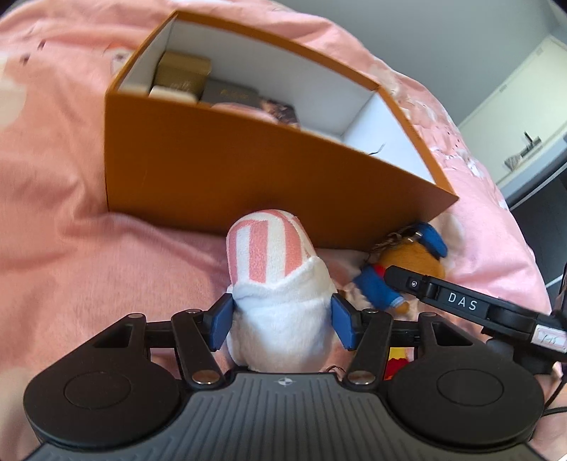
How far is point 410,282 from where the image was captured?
200mm

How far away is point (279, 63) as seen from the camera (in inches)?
11.28

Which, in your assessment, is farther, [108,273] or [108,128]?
[108,273]

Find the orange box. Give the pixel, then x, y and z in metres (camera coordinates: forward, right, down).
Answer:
(226, 166), at (0.150, -0.034, -0.042)

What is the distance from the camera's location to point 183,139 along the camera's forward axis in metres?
0.127

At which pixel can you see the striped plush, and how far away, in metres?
(273, 269), 0.131 metres

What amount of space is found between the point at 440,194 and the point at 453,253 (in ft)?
0.487

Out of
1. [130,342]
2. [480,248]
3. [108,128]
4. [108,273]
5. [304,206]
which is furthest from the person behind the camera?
[480,248]

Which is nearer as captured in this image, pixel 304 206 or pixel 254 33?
pixel 304 206

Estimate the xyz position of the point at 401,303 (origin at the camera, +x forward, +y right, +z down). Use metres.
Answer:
(0.216, 0.104, 0.059)

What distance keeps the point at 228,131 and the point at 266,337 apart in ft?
0.345

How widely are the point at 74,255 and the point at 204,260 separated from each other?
0.100 meters

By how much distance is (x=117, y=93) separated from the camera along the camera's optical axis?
0.093 meters

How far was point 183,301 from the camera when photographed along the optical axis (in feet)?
0.548

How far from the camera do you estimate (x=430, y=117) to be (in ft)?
3.091

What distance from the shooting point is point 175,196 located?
6.52 inches

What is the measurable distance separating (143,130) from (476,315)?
0.243m

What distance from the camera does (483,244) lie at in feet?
0.942

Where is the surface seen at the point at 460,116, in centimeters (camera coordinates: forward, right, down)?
(200.6, 175.9, -120.9)
